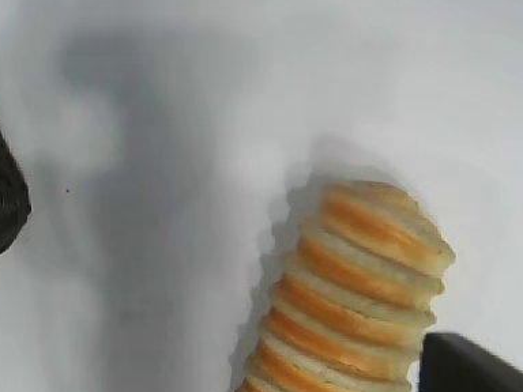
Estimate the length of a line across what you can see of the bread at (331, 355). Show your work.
Physical size ≈ 5.7 cm
Opposite edges: (261, 330), (407, 382)
Apparent size = √((407 − 261)² + (382 − 330)²) = 155 px
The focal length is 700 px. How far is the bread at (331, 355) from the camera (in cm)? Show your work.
Distance from the camera = focal length × physical size / apparent size = 700 × 5.7 / 155 = 25.7 cm
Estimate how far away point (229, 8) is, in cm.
32.3
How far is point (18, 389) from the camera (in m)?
0.371
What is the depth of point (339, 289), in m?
0.258
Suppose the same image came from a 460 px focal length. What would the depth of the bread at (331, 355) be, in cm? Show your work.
Distance from the camera = focal length × physical size / apparent size = 460 × 5.7 / 155 = 16.9 cm
